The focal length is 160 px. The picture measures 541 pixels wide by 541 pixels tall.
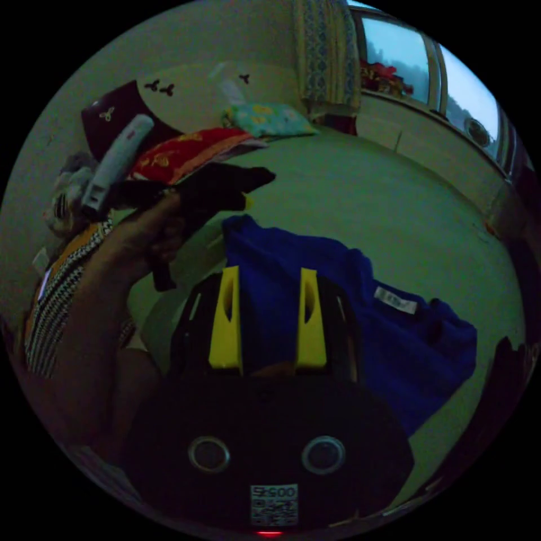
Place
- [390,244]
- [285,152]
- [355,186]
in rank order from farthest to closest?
[285,152] → [355,186] → [390,244]

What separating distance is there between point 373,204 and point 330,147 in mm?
1086

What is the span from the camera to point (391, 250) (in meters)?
0.479

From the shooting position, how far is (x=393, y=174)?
2.986ft

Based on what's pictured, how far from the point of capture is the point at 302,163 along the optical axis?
0.924 m

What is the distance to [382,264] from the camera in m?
0.448

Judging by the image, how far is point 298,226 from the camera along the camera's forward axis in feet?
1.835

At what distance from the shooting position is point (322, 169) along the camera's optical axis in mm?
855

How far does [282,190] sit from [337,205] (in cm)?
27.7

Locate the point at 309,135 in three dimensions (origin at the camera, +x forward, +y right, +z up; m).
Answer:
(1.552, 0.507, 1.793)

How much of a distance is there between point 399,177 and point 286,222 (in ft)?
3.931

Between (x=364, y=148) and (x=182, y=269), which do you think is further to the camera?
(x=364, y=148)

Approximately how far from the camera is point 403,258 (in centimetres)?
45.8

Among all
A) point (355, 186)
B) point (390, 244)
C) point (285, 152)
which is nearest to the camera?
point (390, 244)

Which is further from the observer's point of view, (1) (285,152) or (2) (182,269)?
(1) (285,152)

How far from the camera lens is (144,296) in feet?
1.616

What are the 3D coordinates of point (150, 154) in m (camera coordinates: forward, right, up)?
(0.836, -0.962, 0.964)

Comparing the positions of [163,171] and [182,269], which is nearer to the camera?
[182,269]

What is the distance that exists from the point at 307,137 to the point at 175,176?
159.5 centimetres

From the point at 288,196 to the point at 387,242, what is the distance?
46.4 cm

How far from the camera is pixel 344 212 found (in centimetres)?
59.9

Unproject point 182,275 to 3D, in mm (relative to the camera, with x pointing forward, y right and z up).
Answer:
(518, -312, -3)

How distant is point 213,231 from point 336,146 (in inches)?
62.76
